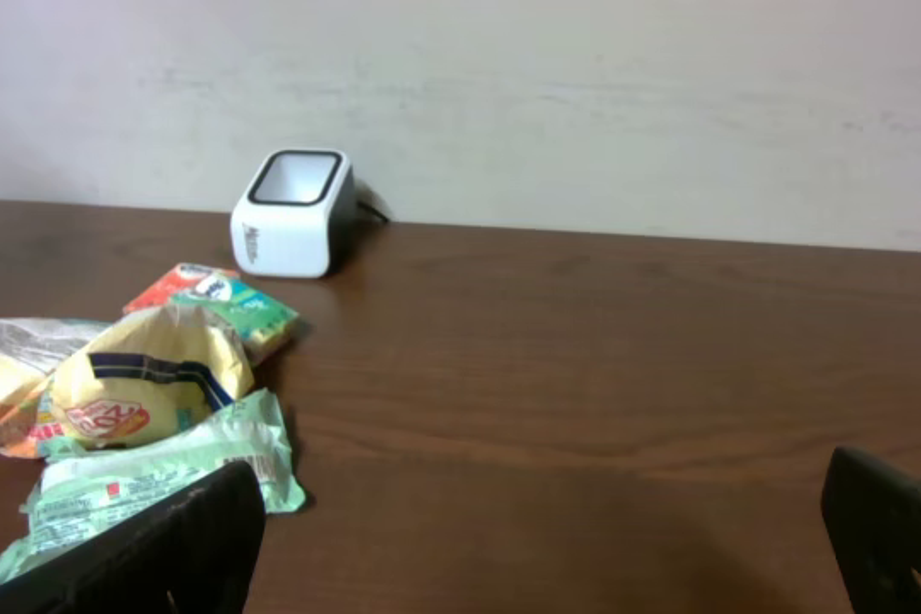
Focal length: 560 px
The packet at (98,486) sits 10.8 inches from the gripper's fingertips.
